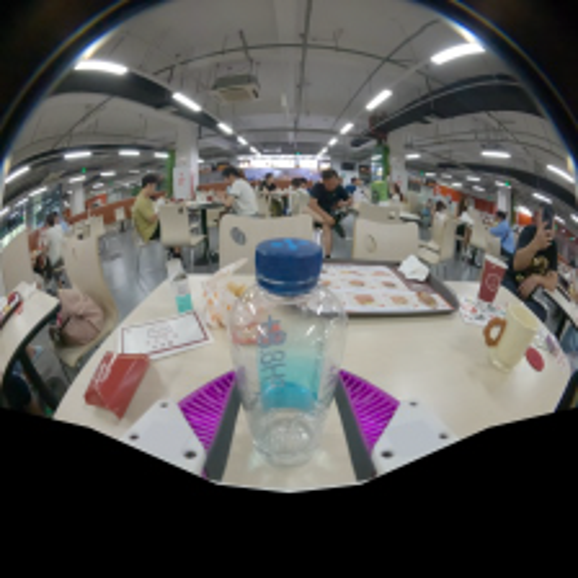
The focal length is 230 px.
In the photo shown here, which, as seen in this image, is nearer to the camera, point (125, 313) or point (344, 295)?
point (344, 295)

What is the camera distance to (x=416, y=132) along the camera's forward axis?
4.549 metres

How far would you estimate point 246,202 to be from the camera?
245.6cm

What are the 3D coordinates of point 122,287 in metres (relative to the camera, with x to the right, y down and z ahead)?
(-2.124, -0.001, 2.263)

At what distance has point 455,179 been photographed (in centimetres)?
553.0

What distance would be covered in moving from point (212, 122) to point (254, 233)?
5.532 meters

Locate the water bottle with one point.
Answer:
(287, 352)

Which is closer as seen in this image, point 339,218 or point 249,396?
point 249,396

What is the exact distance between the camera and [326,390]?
0.353ft

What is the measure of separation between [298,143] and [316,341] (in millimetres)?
8464

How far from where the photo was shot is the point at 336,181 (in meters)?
2.306

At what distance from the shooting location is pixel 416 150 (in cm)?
551.7

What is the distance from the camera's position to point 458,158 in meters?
5.026

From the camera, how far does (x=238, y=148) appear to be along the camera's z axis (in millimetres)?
6783

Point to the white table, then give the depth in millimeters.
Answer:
(427, 362), 295 millimeters

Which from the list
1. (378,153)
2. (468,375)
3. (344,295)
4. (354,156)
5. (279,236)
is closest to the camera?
(468,375)

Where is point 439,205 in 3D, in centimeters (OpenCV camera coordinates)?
(409.4, -226.4, 484.6)

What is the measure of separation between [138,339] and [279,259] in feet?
1.219

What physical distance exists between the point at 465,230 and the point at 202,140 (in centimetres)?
782.8

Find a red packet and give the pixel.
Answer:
(117, 383)

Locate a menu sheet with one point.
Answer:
[388,290]
